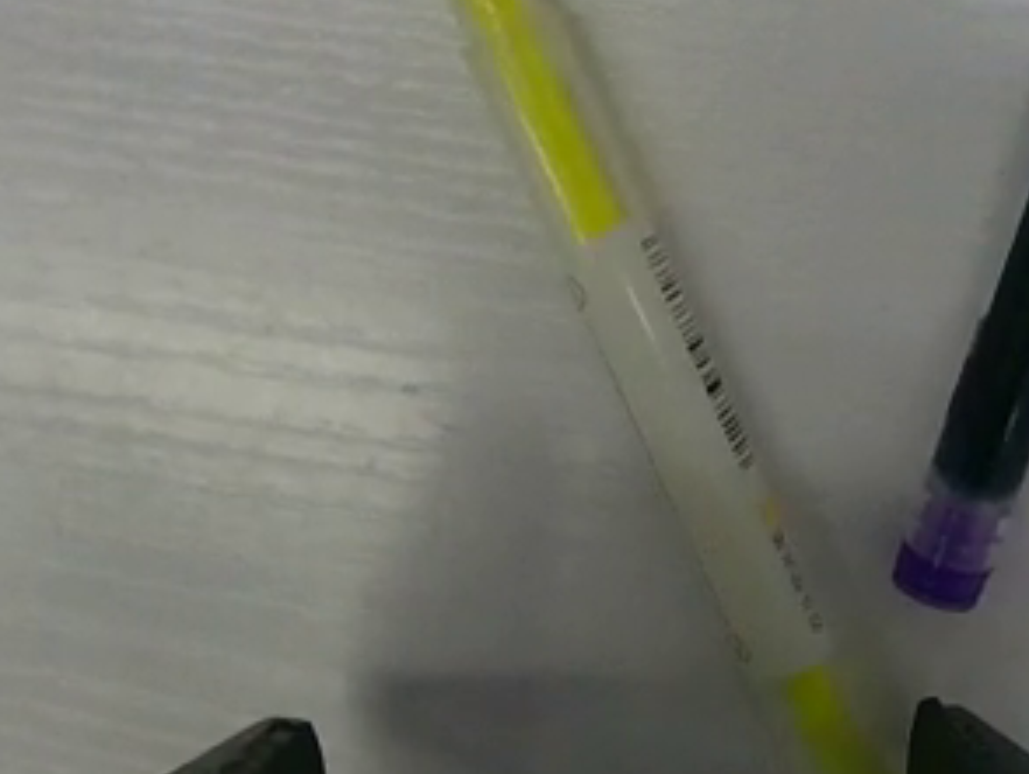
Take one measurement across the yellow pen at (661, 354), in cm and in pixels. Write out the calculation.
Physical size ≈ 1.0 cm
Endpoints: (612, 377), (705, 335)
Apparent size = √((705 − 612)² + (377 − 335)²) = 102 px
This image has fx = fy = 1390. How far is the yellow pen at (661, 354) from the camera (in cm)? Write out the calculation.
Depth = focal length × physical size / apparent size = 1390 × 1.0 / 102 = 13.6 cm
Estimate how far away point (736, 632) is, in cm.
14.9
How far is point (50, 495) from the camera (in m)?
0.15
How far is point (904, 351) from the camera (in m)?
0.14
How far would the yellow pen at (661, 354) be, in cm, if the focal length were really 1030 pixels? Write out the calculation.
Depth = focal length × physical size / apparent size = 1030 × 1.0 / 102 = 10.1 cm
